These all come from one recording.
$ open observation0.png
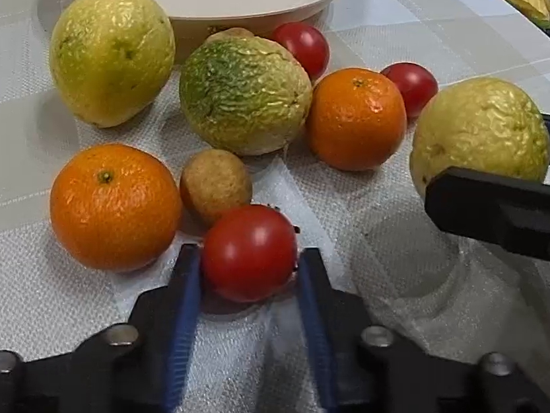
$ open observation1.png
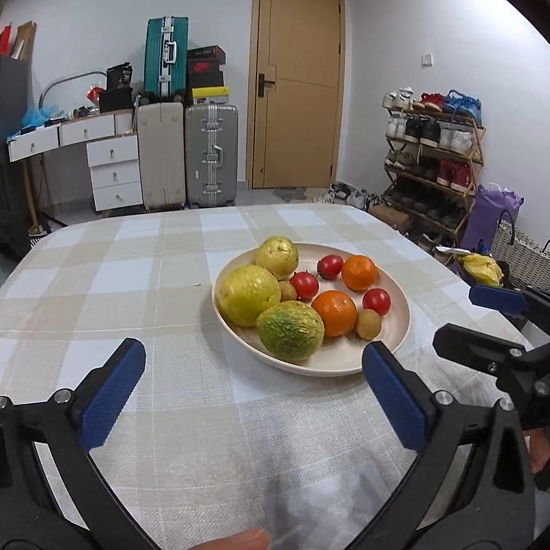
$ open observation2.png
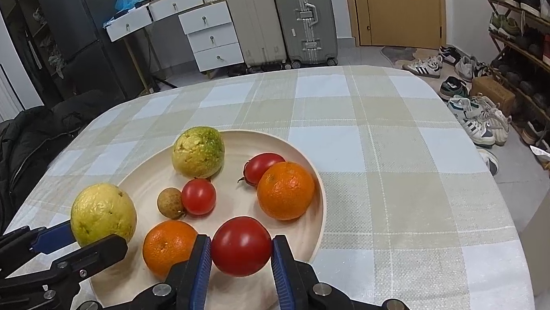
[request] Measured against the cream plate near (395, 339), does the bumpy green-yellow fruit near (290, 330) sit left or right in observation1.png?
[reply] left
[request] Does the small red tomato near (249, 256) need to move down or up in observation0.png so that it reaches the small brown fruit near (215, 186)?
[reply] up
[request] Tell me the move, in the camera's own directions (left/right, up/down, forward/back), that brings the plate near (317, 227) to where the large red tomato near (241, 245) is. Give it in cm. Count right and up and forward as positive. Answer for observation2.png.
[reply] -4.7, -0.2, -3.5
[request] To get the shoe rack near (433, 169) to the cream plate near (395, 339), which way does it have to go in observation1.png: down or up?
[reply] down
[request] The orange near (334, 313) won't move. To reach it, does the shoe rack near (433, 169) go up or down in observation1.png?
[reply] down
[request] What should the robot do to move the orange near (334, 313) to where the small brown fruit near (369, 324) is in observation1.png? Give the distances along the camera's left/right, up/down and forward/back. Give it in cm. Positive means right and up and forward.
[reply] 3.5, -1.2, 0.5
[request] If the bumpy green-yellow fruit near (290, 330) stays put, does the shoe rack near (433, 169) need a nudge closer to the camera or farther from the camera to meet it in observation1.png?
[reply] closer
